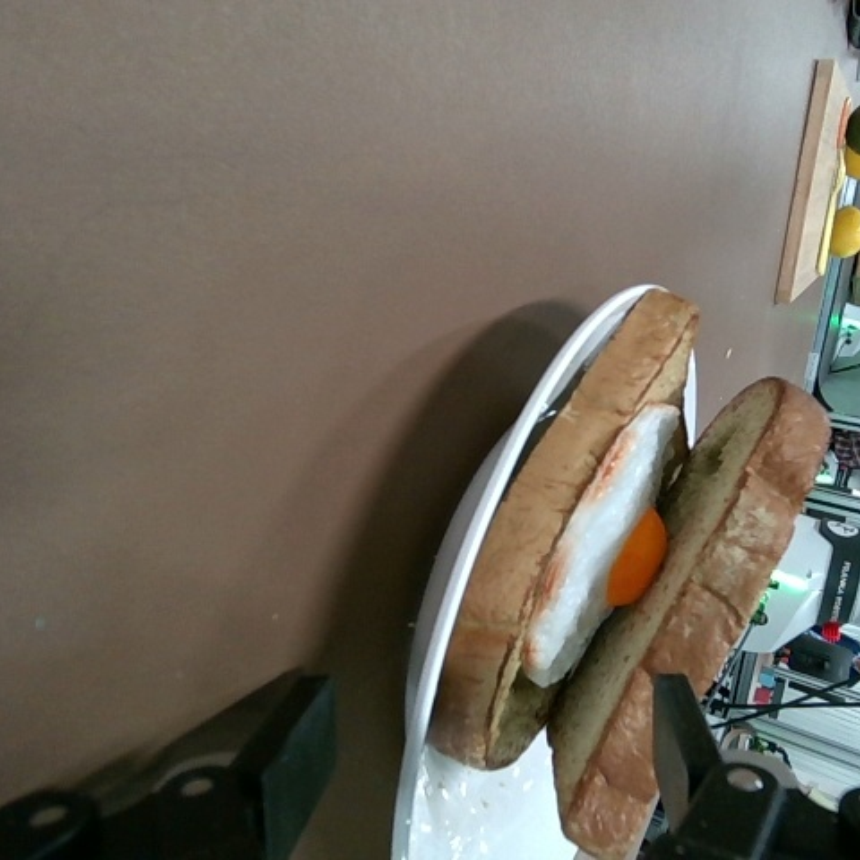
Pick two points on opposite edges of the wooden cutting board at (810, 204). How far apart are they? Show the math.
Real size ≈ 23.8 cm
Edge pixels: (796, 296), (834, 62)
Size in the image = √((834 - 796)² + (296 - 62)²) = 237 px
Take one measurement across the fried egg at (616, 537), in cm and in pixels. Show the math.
Real size ≈ 9.1 cm
Edge pixels: (543, 684), (678, 414)
Size in the image = √((678 - 543)² + (684 - 414)²) = 302 px
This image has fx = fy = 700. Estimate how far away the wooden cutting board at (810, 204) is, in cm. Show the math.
Depth = focal length × real size / size in the image = 700 × 23.8 / 237 = 70.3 cm
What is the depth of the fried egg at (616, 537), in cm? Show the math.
Depth = focal length × real size / size in the image = 700 × 9.1 / 302 = 21.1 cm
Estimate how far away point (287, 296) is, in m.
0.124
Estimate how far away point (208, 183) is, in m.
0.105
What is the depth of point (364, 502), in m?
0.158
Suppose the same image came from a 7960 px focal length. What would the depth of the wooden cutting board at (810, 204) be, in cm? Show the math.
Depth = focal length × real size / size in the image = 7960 × 23.8 / 237 = 799.4 cm
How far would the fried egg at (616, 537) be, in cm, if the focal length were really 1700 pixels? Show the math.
Depth = focal length × real size / size in the image = 1700 × 9.1 / 302 = 51.2 cm
